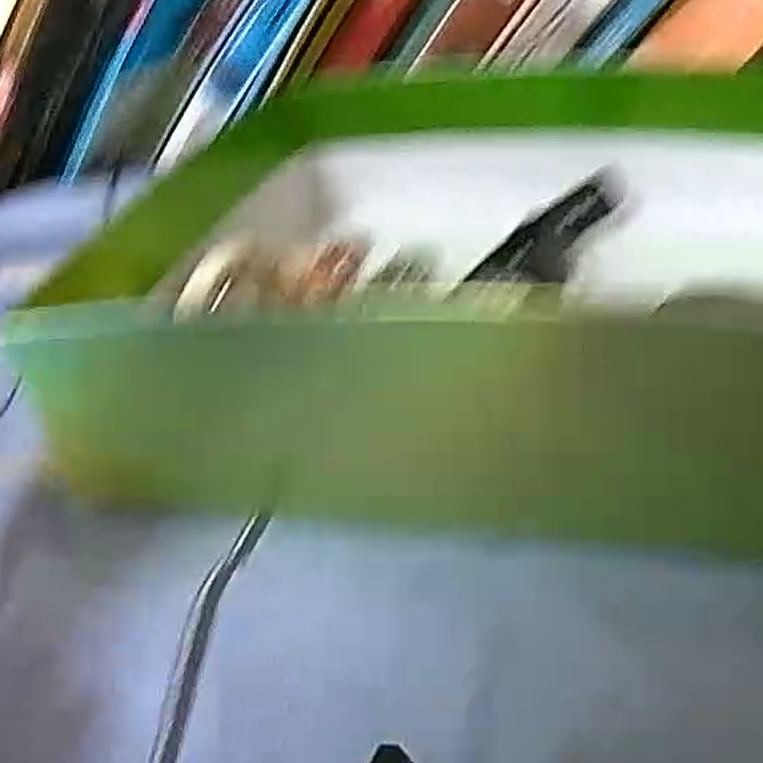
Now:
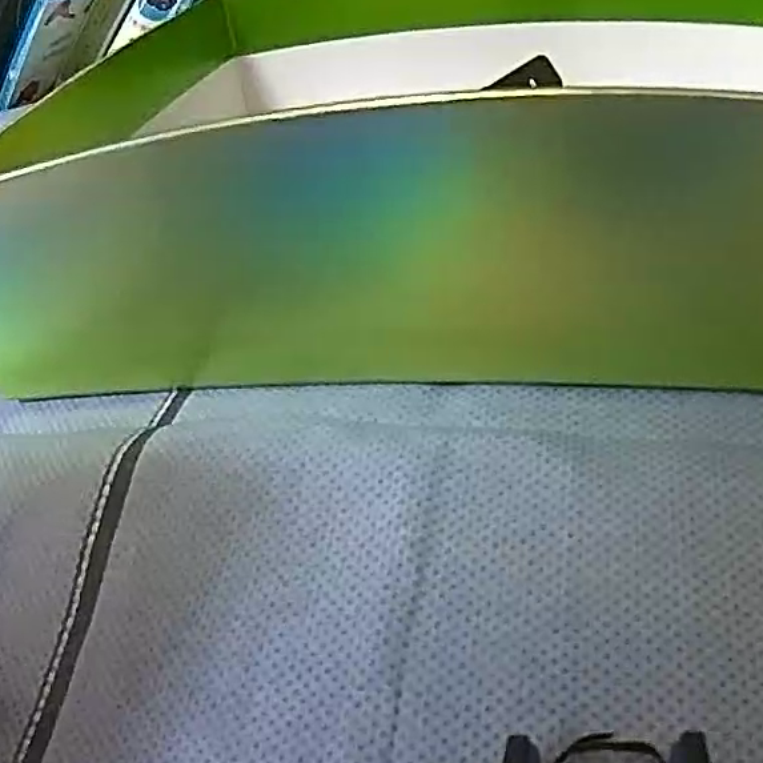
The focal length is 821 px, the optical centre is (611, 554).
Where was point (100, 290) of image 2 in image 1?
[183, 428]
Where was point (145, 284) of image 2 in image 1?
[227, 428]
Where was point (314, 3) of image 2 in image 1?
[381, 115]
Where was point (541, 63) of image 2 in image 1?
[600, 185]
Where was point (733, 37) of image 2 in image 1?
out of view
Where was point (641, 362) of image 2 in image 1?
[687, 532]
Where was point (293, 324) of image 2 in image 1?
[367, 477]
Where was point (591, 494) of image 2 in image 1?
[638, 659]
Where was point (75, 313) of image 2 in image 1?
[157, 443]
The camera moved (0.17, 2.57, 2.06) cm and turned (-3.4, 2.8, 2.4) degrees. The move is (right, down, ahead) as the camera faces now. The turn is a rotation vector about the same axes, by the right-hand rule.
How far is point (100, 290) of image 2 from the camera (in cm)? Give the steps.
Same point in image 1: (183, 428)
Lens distortion: too large to triangulate
Estimated depth ≈ 17.0 cm
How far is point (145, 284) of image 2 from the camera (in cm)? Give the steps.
Same point in image 1: (227, 428)
Lens distortion: too large to triangulate
Estimated depth ≈ 16.8 cm
